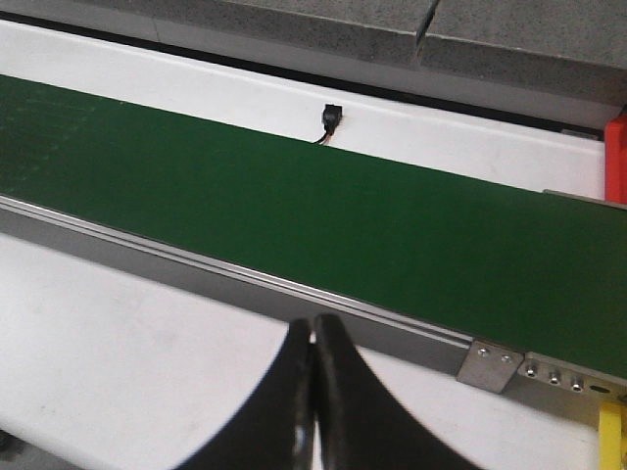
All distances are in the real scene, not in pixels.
From point (x=114, y=414) to point (x=548, y=16) it is 22.4 inches.
From the look of it, point (x=114, y=414) is 14.6 inches from the camera.
Relative to the camera, point (x=105, y=191) sits at a depth of 16.7 inches.
In the depth comparison of point (x=560, y=390) and point (x=217, y=52), the closer one is point (x=560, y=390).
